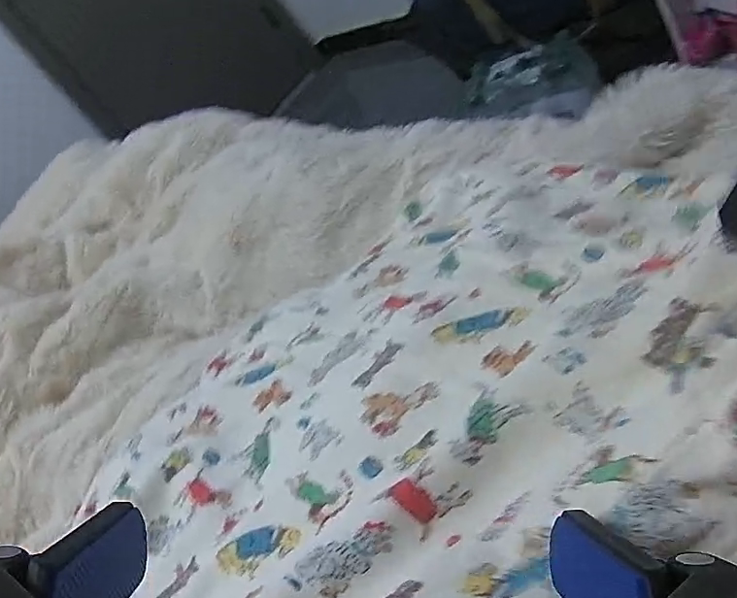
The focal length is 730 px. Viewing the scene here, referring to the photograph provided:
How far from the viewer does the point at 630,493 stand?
16.1cm

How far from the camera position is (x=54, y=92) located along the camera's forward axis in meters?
2.025

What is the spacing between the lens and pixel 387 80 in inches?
85.30

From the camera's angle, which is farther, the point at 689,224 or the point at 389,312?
the point at 389,312

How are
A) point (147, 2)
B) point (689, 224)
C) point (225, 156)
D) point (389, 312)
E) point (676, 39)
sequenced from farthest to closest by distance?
point (147, 2) → point (676, 39) → point (225, 156) → point (389, 312) → point (689, 224)

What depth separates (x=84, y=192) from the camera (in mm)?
865

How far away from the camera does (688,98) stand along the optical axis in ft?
1.163

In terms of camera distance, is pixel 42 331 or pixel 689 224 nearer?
pixel 689 224

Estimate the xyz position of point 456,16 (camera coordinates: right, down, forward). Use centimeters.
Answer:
(17.7, -56.4, 138.7)

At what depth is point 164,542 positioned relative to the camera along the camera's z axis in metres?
0.276

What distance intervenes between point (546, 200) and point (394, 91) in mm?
1847

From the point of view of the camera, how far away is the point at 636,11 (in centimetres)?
121.0

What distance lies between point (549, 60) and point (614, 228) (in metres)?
1.067

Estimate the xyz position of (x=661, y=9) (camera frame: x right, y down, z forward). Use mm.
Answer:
(497, -498, 1112)

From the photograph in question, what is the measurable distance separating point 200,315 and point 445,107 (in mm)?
1444

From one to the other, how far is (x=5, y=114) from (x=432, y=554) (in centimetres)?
214.8

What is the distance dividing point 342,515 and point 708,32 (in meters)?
1.174

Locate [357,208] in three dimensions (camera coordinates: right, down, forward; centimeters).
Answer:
(-0.7, -5.9, 48.1)

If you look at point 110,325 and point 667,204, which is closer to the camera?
point 667,204

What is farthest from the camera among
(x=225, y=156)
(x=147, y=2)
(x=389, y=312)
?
(x=147, y=2)

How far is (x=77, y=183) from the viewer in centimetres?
100.0

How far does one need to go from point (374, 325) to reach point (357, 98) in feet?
6.530

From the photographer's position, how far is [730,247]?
206 mm
